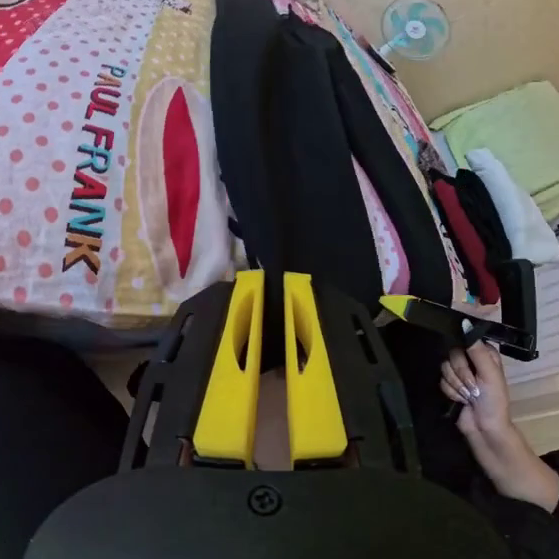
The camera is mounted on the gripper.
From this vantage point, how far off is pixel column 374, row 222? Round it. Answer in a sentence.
From the lens, pixel column 374, row 222 is about 0.36 m away.
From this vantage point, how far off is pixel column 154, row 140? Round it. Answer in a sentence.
From the lens, pixel column 154, row 140 is about 0.19 m away.
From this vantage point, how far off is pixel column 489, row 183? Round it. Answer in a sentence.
From the lens, pixel column 489, row 183 is about 0.63 m away.
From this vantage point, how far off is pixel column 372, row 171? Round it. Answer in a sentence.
From the lens, pixel column 372, row 171 is about 0.40 m away.
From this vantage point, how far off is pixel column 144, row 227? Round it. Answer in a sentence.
From the lens, pixel column 144, row 227 is about 0.18 m away.
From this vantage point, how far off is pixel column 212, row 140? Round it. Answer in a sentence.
From the lens, pixel column 212, row 140 is about 0.23 m away.
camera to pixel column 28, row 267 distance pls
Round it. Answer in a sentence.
Judging by eye, pixel column 28, row 267 is 0.12 m from the camera.
